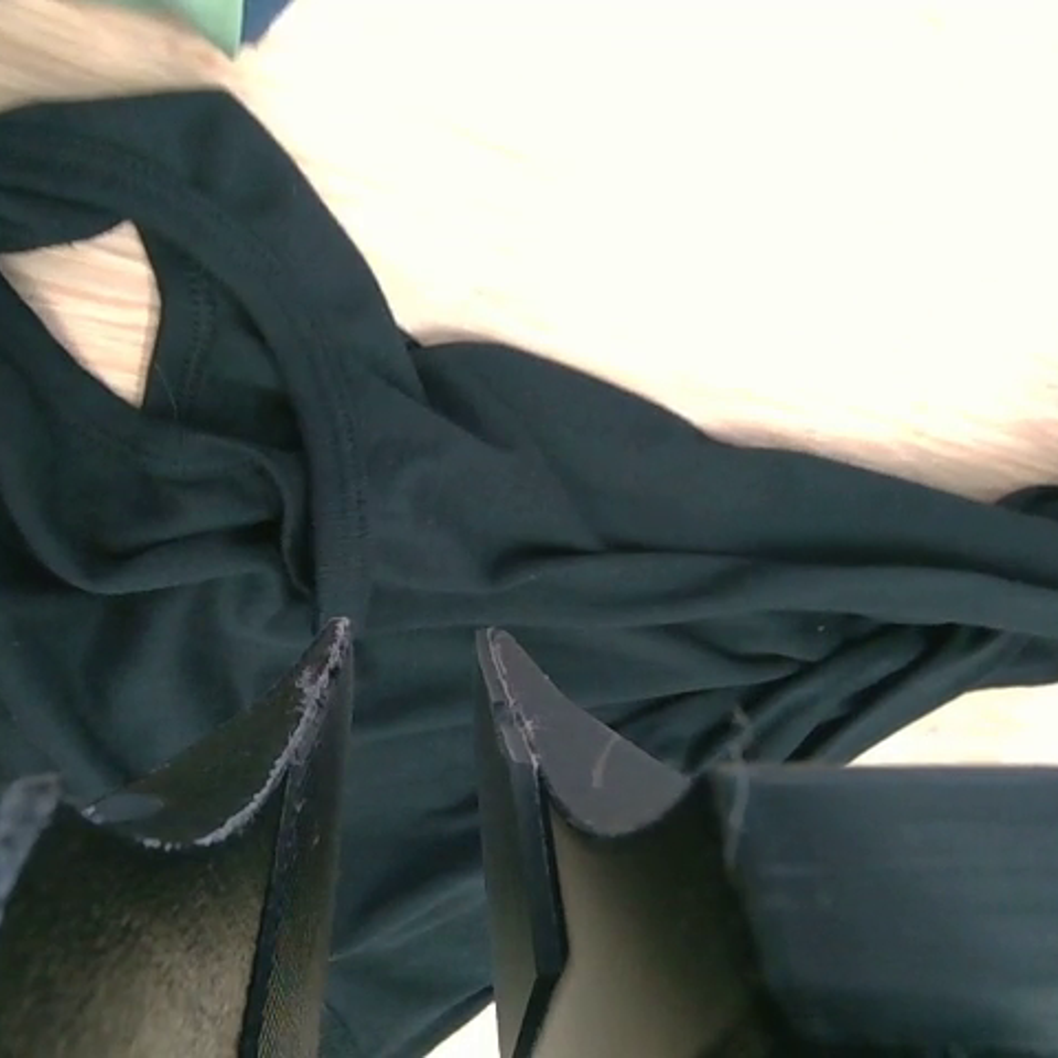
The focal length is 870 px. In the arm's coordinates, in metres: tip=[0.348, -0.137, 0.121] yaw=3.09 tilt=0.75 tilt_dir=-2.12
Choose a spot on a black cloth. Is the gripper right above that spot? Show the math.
Black cloth: at (40, 574)
Where the gripper would land: (279, 529)
Gap right in the picture ~ -0.060 m
Gap up in the picture ~ -0.008 m
Picture right, in the arm's axes = (cos(yaw), sin(yaw)) = (cos(3.09), sin(3.09)) = (-0.999, 0.052)
Picture up, in the arm's axes = (-sin(yaw), cos(yaw)) = (-0.052, -0.999)
Move = gap right * picture right + gap up * picture up = -0.060 * (-0.999, 0.052) + (-0.008) * (-0.052, -0.999) = (0.060, 0.005) m
Target = tip + move = (0.348, -0.137) + (0.060, 0.005) = (0.408, -0.132) m
Length of the move = sqrt(0.060**2 + 0.005**2) = 0.060 m
Lined up (within 0.02 m)? 0.060 >= 0.02, so no
